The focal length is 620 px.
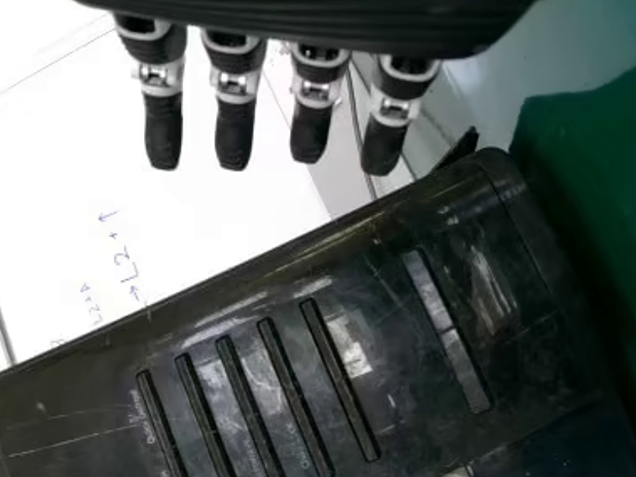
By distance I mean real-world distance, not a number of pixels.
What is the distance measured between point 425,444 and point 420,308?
0.047 meters

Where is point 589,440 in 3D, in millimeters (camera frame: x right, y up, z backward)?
(101, -76, -217)

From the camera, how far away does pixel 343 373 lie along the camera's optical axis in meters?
0.217

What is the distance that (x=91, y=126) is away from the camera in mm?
800

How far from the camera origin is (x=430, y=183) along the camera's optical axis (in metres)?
0.228

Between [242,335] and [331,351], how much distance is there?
3.3 cm

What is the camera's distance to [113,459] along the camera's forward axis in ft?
0.719

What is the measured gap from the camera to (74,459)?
220mm

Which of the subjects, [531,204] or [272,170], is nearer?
[531,204]

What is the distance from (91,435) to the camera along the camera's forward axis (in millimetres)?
221

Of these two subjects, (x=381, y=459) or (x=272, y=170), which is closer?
(x=381, y=459)

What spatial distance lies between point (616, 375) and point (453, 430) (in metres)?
0.064

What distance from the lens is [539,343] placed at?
20.9cm

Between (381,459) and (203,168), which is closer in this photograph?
(381,459)

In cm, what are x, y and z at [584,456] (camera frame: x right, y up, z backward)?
(9.9, -8.2, -21.7)

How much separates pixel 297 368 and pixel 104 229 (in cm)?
61.3

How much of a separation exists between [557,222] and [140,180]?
62.5cm

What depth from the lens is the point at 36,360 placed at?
0.231 meters

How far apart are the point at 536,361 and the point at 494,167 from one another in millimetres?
71

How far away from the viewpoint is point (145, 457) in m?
0.218

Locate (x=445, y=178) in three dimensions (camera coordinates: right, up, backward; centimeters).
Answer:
(4.7, 2.2, -22.7)
